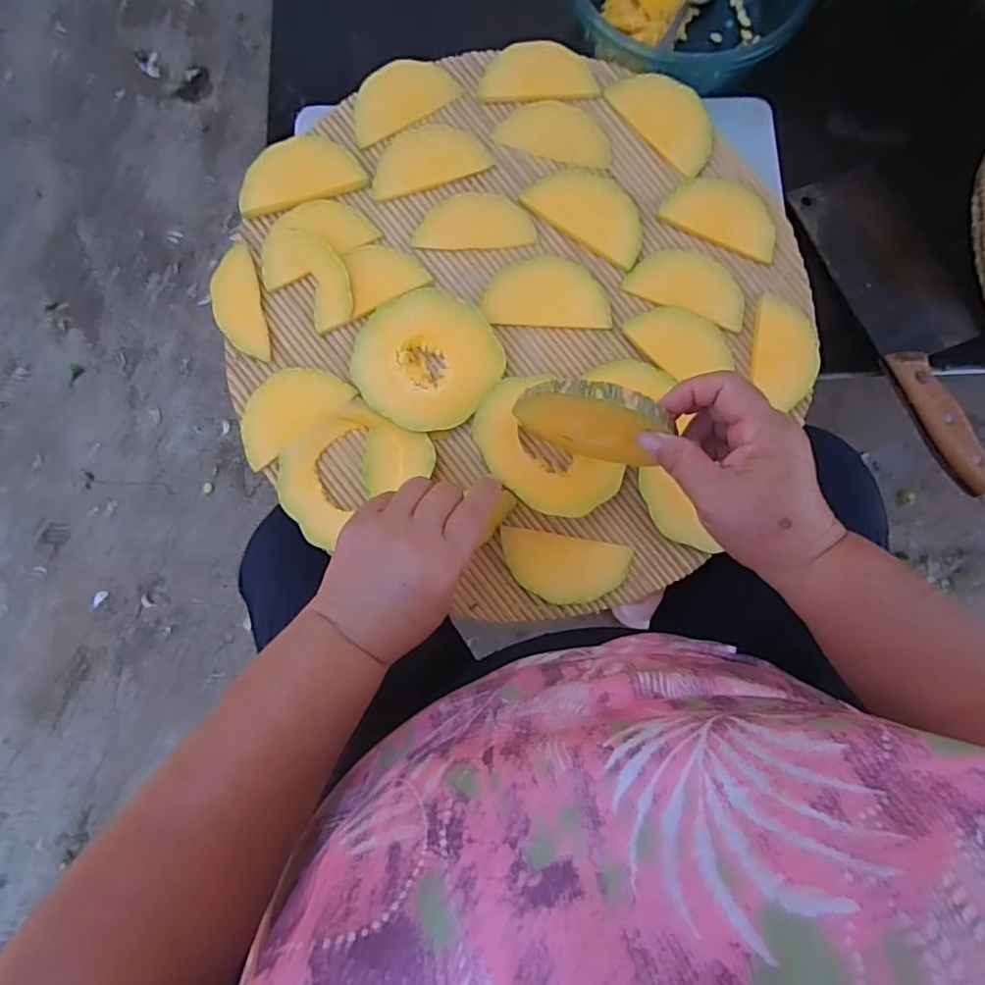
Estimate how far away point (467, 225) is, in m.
0.444
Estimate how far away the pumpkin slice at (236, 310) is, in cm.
42.8
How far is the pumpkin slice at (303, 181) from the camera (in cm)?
44.2
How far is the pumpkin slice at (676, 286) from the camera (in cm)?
45.3
